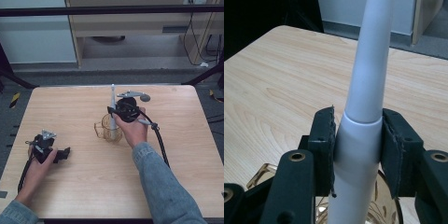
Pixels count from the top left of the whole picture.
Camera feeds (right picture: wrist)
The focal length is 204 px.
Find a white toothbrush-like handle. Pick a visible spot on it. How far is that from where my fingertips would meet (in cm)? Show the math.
Where the fingertips would meet: pixel (354, 123), depth ≈ 11.2 cm
White toothbrush-like handle: pixel (364, 116), depth ≈ 8.4 cm
Ahead = object depth - fingertip depth = 8.4 - 11.2 = -2.8 cm
Right of the fingertips ≈ 0.2 cm
Down from the fingertips ≈ -0.5 cm
Total distance = √(ahead² + right² + down²) = √((-2.8)² + 0.2² + (-0.5)²) = 2.9 cm
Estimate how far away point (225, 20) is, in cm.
112.6
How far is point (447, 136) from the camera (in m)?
0.234
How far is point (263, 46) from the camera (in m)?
0.442
